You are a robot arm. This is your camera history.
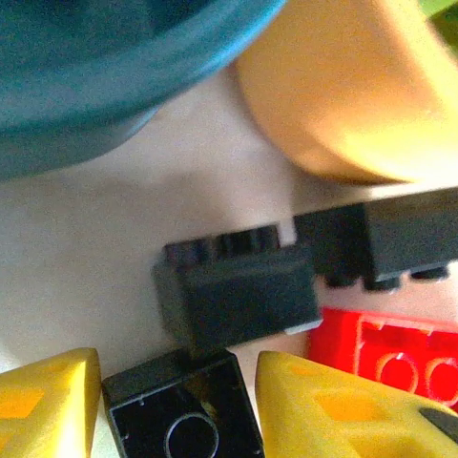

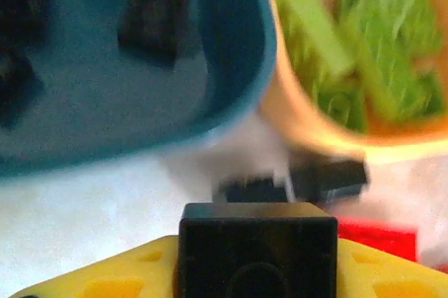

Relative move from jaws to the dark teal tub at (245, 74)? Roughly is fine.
5 millimeters left, then 12 millimeters up, then 98 millimeters forward.
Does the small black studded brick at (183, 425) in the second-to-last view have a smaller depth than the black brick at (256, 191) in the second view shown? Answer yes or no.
Yes.
